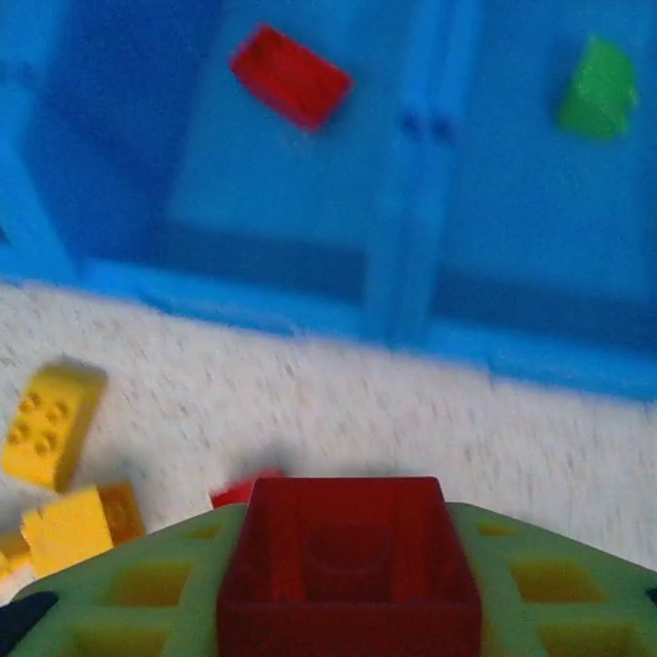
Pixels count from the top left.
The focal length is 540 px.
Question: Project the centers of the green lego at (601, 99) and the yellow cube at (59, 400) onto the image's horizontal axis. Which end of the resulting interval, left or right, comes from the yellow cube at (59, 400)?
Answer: left

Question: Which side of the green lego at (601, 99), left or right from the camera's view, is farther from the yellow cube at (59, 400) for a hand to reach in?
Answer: right

